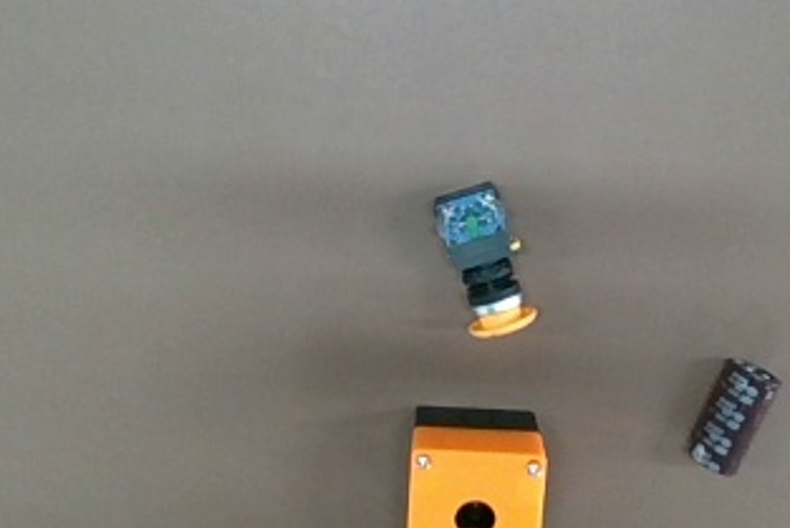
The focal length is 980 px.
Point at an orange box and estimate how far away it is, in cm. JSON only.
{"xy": [478, 468], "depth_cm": 51.7}
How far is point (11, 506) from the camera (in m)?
0.58
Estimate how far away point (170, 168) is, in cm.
53.4
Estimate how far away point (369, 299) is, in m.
0.55
